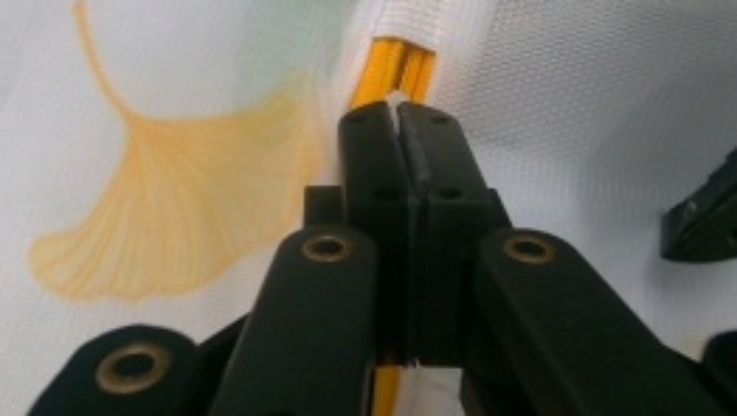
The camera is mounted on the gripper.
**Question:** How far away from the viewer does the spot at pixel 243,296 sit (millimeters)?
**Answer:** Close to 105mm.

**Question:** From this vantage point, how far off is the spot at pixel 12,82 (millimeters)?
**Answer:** The spot at pixel 12,82 sits about 113mm away.

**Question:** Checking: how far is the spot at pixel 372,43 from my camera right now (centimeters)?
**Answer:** 12.2cm, roughly.

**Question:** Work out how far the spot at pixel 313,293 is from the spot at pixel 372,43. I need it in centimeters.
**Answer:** Around 7.0cm.

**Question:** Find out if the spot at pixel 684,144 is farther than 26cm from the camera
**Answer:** no

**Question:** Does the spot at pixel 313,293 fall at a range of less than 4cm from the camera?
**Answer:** no

